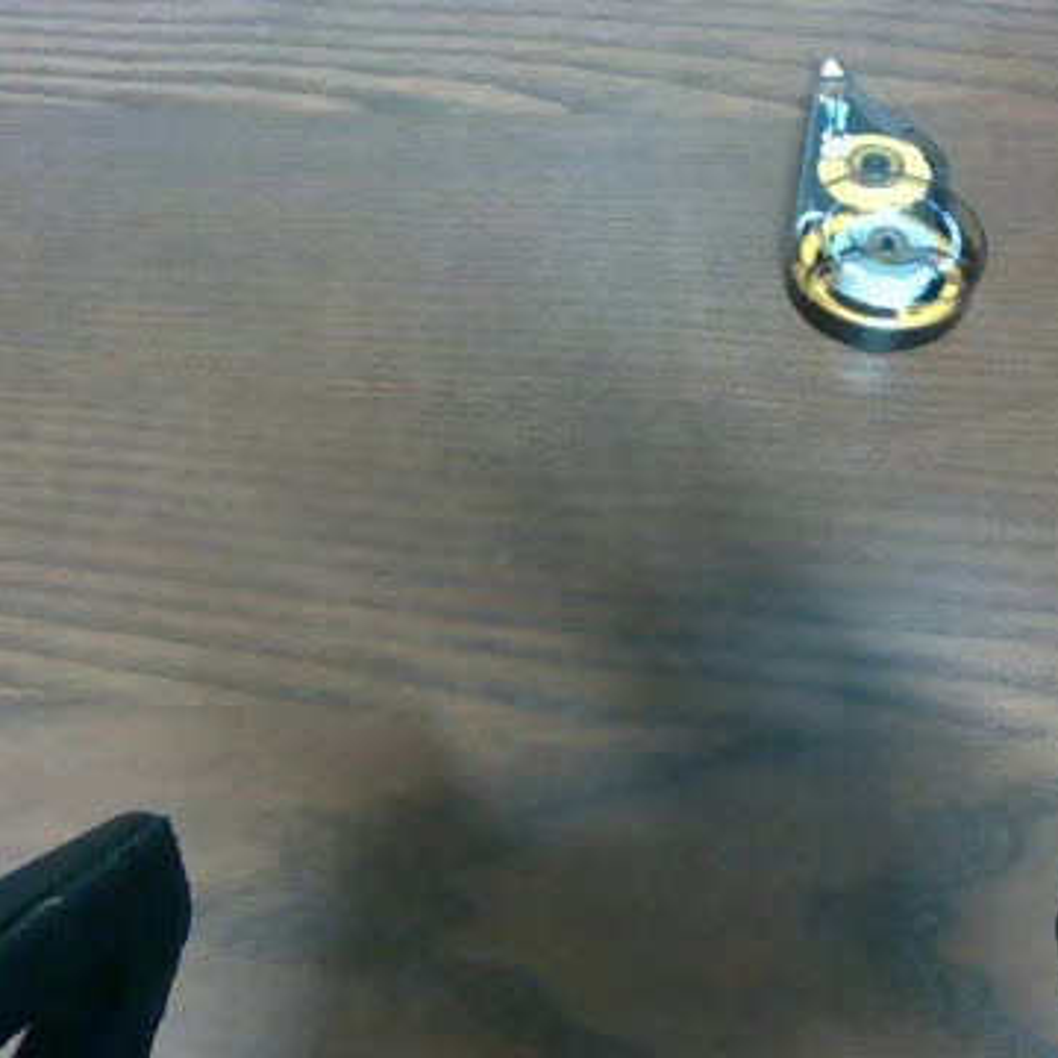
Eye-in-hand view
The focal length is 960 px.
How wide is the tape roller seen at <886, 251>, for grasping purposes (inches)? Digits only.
1.8
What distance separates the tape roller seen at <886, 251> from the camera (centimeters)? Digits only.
22.9
